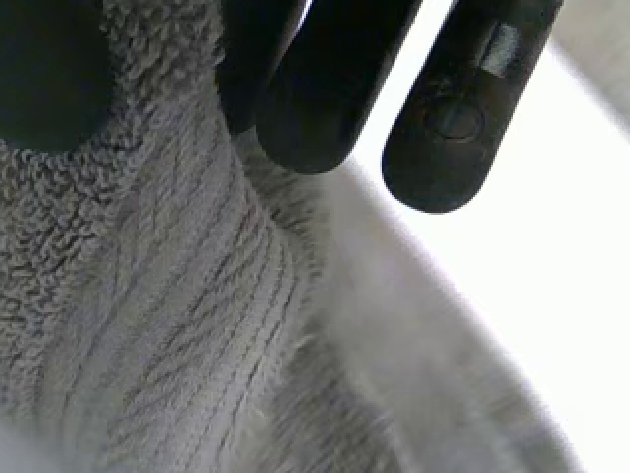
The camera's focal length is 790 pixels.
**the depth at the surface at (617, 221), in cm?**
Close to 52.1 centimeters.

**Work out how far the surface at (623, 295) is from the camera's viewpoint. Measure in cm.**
It's about 48.2 centimeters away.

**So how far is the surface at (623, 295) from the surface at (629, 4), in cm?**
I get 23.8 centimeters.

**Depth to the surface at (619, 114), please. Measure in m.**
Close to 0.616 meters.

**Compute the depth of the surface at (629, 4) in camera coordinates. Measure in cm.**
The surface at (629, 4) sits about 59.7 centimeters away.

